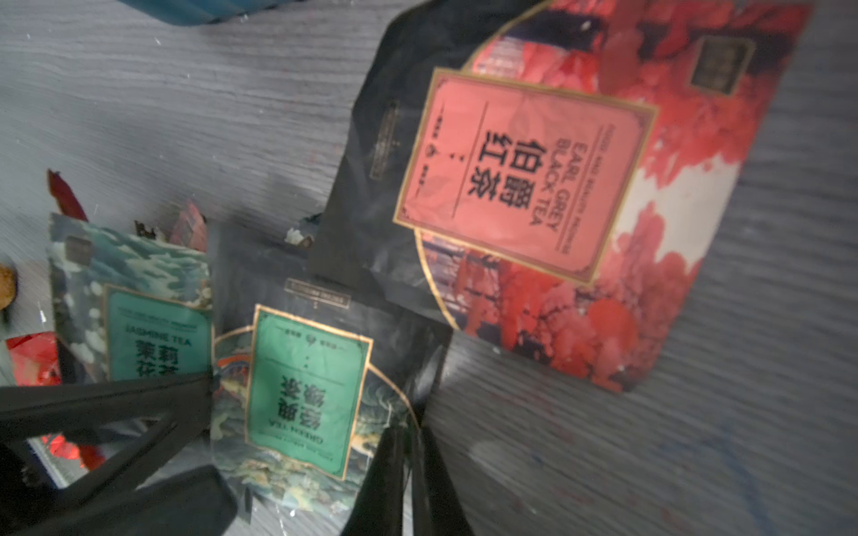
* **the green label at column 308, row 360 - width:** 3 centimetres
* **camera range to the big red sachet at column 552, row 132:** 7 centimetres
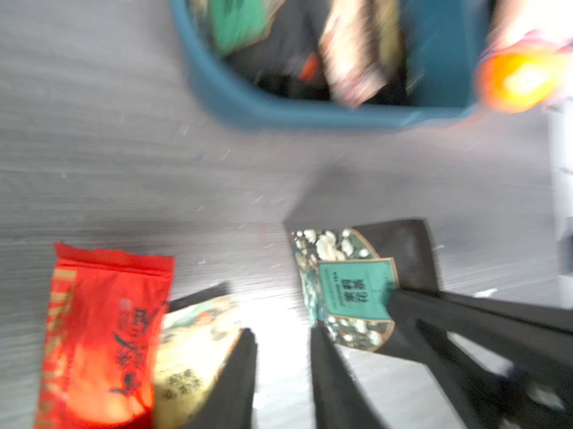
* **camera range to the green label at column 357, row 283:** 14 centimetres
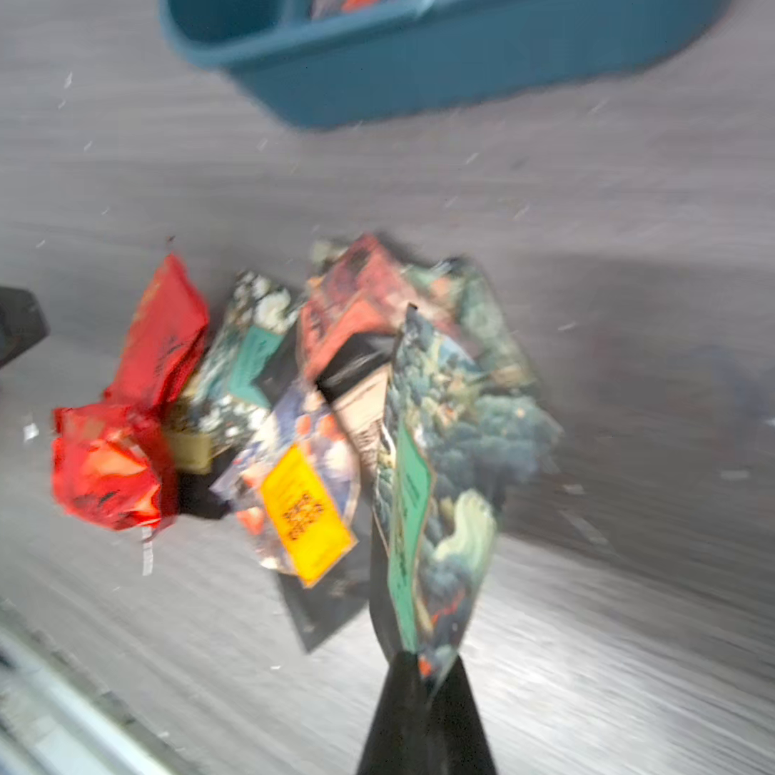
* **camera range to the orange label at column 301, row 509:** 20 centimetres
